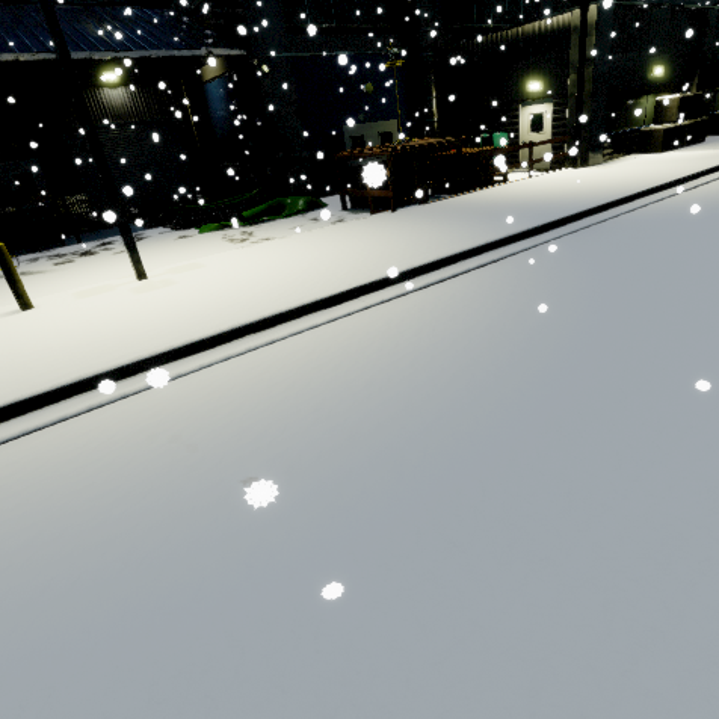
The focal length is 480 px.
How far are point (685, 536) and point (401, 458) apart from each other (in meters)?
2.02

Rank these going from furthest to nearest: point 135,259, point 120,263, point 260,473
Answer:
1. point 120,263
2. point 135,259
3. point 260,473

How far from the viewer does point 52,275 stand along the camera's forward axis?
12.7 meters

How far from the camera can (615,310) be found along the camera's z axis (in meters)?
6.09

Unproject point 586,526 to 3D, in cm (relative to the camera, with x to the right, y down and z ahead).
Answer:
(149, 109, 305)

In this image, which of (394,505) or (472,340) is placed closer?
(394,505)

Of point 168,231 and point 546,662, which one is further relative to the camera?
point 168,231

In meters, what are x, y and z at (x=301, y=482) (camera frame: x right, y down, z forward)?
(-0.45, 0.99, 3.88)

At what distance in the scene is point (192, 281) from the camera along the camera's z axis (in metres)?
9.48

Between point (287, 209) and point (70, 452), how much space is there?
13.7 meters

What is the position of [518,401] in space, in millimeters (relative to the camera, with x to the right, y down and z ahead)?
(1522, 399, 4501)

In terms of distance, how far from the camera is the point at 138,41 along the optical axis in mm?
17702

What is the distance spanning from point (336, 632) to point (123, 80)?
84.5 feet

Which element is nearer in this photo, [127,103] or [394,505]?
[394,505]

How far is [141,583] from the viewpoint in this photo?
3195 mm

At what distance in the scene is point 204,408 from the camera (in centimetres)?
526

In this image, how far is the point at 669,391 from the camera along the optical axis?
4268mm

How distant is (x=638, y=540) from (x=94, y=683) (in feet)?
10.5

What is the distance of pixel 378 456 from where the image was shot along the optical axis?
13.2ft

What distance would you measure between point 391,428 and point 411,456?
0.49 m

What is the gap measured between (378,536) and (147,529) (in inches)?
69.1

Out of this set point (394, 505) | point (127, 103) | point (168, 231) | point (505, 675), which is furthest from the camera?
point (127, 103)

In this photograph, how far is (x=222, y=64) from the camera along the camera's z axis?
2125 centimetres
